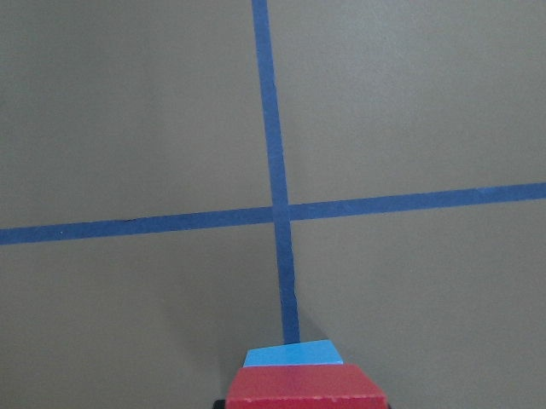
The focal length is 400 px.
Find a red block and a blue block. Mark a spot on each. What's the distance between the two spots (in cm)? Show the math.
Red block: at (294, 387), depth ≈ 13.8 cm
Blue block: at (264, 358), depth ≈ 21.6 cm
Difference in the image plane ≈ 2.3 cm
Depth difference = 21.6 - 13.8 = 7.8 cm
Distance = sqrt(difference in the image plane^2 + depth difference^2) = sqrt(2.3^2 + 7.8^2) = 8.1 cm
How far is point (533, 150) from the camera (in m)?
0.24
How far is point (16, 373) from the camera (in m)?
0.24
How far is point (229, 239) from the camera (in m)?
0.24
